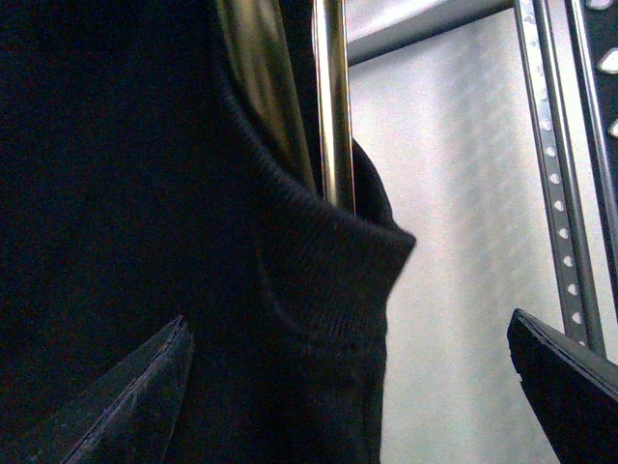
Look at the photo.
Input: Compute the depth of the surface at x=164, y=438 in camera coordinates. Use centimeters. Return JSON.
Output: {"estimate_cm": 8.1}
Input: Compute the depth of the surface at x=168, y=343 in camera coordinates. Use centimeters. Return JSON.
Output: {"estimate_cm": 8.7}
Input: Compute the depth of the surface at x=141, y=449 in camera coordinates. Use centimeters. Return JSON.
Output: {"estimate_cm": 7.5}
